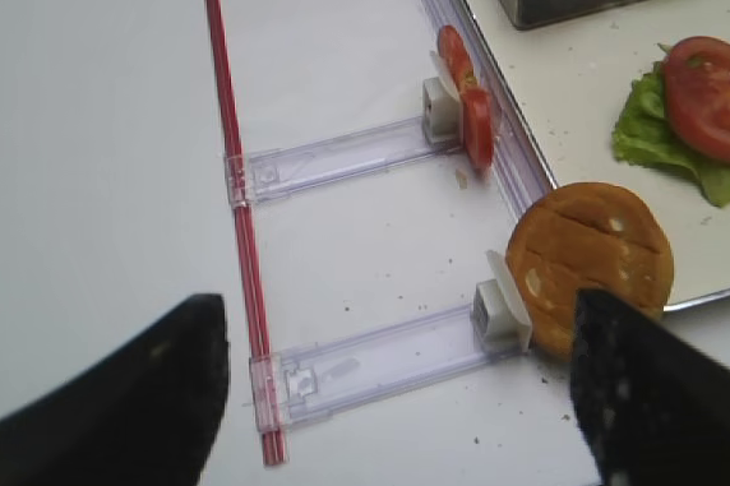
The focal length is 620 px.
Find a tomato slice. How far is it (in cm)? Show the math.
Pixel: (477, 135)
Edges: (476, 87), (478, 170)
Size in pixels = sqrt((478 - 476)^2 + (170 - 87)^2) = 83 px
Real size: about 4.8 cm
Depth = focal length * real size / size in pixels = 620 * 4.8 / 83 = 35.9 cm
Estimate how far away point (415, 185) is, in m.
0.395
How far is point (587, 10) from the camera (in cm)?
46.0
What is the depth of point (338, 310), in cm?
35.2
